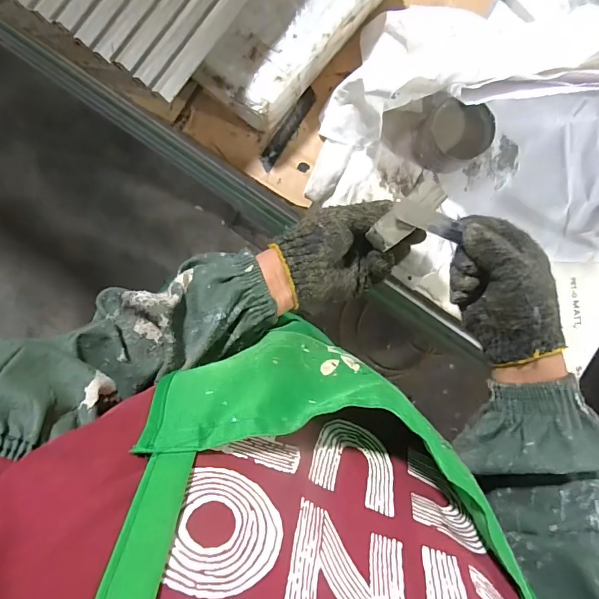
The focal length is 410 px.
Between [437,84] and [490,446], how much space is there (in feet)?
1.013

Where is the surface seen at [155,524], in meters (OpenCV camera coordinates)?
(-0.054, 0.084, 0.154)

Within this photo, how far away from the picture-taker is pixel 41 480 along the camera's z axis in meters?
0.154

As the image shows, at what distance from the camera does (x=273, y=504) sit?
6.96 inches

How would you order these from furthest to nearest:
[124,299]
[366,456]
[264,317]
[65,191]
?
1. [65,191]
2. [264,317]
3. [124,299]
4. [366,456]

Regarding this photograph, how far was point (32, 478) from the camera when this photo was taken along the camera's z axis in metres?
0.154

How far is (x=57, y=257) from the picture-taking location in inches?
53.71

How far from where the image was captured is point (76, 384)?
0.812 ft

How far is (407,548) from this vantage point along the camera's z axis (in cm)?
18.4

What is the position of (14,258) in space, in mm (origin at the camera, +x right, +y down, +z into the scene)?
(-930, -135, 1328)

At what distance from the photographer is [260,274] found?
339 mm

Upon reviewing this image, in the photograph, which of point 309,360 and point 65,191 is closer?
point 309,360

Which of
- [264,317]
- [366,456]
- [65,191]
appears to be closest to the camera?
[366,456]

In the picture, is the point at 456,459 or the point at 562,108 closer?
the point at 456,459

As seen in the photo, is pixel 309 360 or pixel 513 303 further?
pixel 513 303

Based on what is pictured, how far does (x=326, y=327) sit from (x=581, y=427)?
3.486 ft

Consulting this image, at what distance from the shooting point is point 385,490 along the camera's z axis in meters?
0.208

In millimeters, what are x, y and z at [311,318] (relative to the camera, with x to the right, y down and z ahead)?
(41, 64, 1356)

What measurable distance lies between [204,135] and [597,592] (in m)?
0.484

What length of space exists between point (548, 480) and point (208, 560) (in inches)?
11.57

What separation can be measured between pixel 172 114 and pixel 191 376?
0.992 ft

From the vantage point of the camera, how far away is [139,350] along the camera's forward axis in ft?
0.988

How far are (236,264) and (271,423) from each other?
6.81 inches
